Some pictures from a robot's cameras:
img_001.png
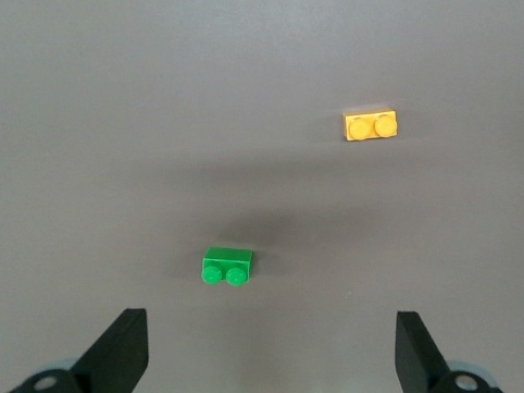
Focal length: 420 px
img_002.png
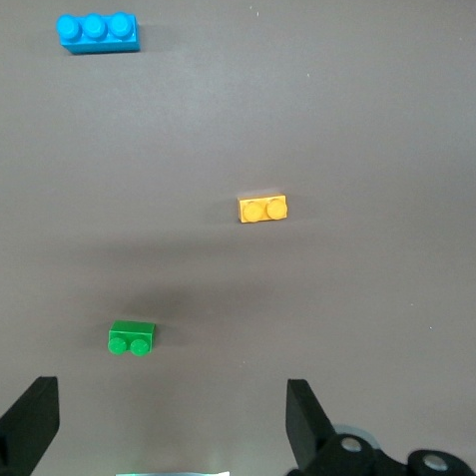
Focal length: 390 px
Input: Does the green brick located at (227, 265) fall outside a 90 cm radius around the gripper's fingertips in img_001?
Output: No
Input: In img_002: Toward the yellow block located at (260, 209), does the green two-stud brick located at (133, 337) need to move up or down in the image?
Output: Up
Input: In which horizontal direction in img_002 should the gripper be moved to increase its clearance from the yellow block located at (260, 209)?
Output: Left
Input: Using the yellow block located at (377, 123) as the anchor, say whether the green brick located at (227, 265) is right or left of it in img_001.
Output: Left
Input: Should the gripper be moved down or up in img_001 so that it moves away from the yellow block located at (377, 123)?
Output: Down
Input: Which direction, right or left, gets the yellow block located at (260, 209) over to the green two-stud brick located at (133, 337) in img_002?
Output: Left
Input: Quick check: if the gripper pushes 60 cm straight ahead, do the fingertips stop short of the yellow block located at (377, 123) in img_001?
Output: No
